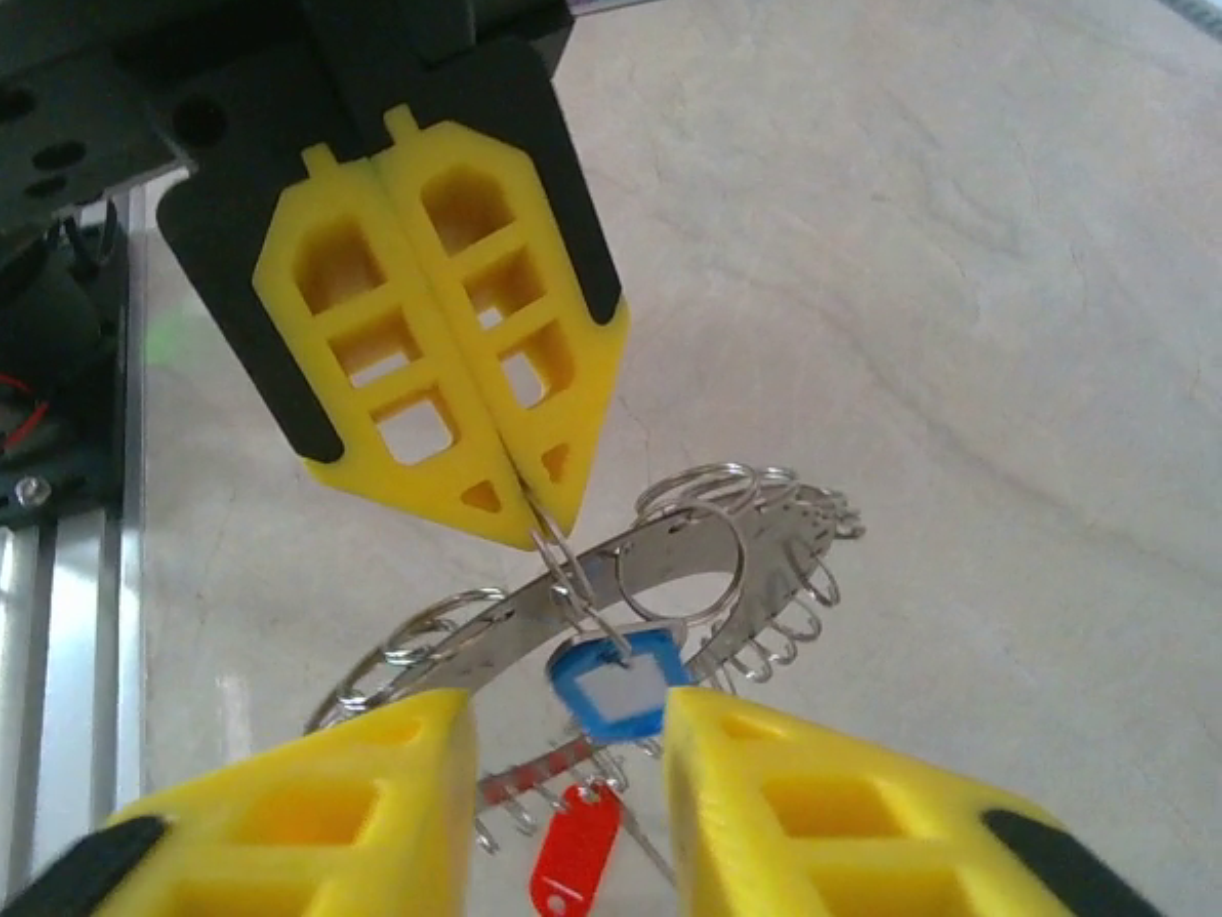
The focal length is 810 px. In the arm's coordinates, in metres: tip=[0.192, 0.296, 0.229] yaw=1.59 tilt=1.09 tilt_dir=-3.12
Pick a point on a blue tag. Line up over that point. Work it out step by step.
Blue tag: pixel (612, 690)
Spot straight below the gripper: (575, 913)
Gap right in the picture ~ 0.006 m
Gap up in the picture ~ 0.018 m
Picture right, in the arm's axes = (cos(yaw), sin(yaw)) = (cos(1.59), sin(1.59)) = (-0.019, 1.000)
Picture up, in the arm's axes = (-sin(yaw), cos(yaw)) = (-1.000, -0.019)
Move = gap right * picture right + gap up * picture up = 0.006 * (-0.019, 1.000) + 0.018 * (-1.000, -0.019) = (-0.018, 0.006) m
Target = tip + move = (0.192, 0.296) + (-0.018, 0.006) = (0.174, 0.302) m
Length of the move = sqrt((-0.018)**2 + 0.006**2) = 0.019 m
Lined up already (within 0.02 m)? 0.019 < 0.02, so yes
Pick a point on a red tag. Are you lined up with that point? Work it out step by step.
Red tag: pixel (571, 862)
Spot straight below the gripper: (575, 913)
Gap right in the picture ~ -0.002 m
Gap up in the picture ~ 0.015 m
Picture right, in the arm's axes = (cos(yaw), sin(yaw)) = (cos(1.59), sin(1.59)) = (-0.019, 1.000)
Picture up, in the arm's axes = (-sin(yaw), cos(yaw)) = (-1.000, -0.019)
Move = gap right * picture right + gap up * picture up = -0.002 * (-0.019, 1.000) + 0.015 * (-1.000, -0.019) = (-0.015, -0.002) m
Target = tip + move = (0.192, 0.296) + (-0.015, -0.002) = (0.177, 0.294) m
Length of the move = sqrt((-0.015)**2 + (-0.002)**2) = 0.015 m
Lined up (within 0.02 m)? 0.015 < 0.02, so yes
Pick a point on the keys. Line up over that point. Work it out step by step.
Keys: pixel (730, 532)
Spot straight below the gripper: (575, 913)
Gap right in the picture ~ 0.029 m
Gap up in the picture ~ 0.043 m
Picture right, in the arm's axes = (cos(yaw), sin(yaw)) = (cos(1.59), sin(1.59)) = (-0.019, 1.000)
Picture up, in the arm's axes = (-sin(yaw), cos(yaw)) = (-1.000, -0.019)
Move = gap right * picture right + gap up * picture up = 0.029 * (-0.019, 1.000) + 0.043 * (-1.000, -0.019) = (-0.044, 0.028) m
Target = tip + move = (0.192, 0.296) + (-0.044, 0.028) = (0.148, 0.324) m
Length of the move = sqrt((-0.044)**2 + 0.028**2) = 0.052 m
Lined up already (within 0.02 m)? 0.052 >= 0.02, so no
